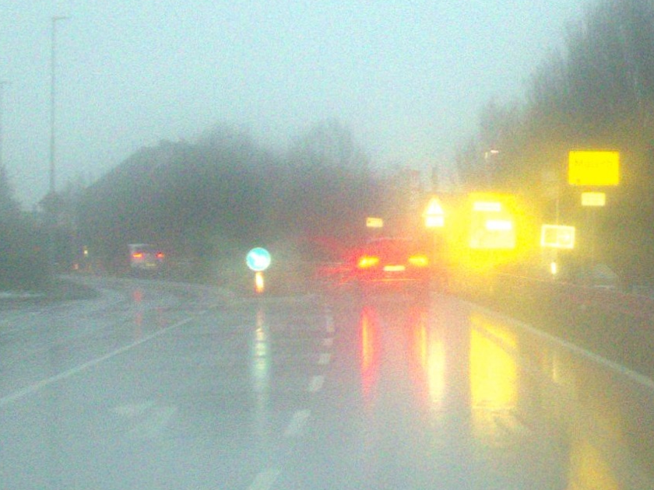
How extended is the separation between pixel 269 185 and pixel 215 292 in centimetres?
311

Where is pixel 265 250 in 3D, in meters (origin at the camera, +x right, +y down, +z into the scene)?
(-1.60, 0.15, 69.69)

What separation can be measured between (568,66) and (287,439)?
23.6 metres

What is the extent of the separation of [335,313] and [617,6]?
75.7 ft

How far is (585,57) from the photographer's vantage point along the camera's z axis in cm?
4817

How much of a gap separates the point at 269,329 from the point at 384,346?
15.7 ft

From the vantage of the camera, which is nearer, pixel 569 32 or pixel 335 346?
pixel 569 32

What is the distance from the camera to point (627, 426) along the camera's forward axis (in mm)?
48248

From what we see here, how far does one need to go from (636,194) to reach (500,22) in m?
3.97

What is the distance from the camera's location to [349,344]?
6976cm

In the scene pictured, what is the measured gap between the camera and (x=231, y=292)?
69682 mm

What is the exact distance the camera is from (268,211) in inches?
2743

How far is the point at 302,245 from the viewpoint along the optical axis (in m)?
69.8

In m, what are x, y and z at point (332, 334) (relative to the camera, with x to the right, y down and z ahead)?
(0.15, 2.31, 69.69)

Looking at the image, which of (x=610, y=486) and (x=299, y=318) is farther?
(x=299, y=318)

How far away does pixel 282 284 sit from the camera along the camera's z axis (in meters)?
69.7

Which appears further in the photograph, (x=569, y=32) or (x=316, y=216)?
(x=316, y=216)

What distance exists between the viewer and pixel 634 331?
4831cm

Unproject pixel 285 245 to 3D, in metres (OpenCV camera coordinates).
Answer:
(-1.09, 0.01, 69.77)

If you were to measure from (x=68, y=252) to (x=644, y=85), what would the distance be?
1292 inches

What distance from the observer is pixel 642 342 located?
4825cm
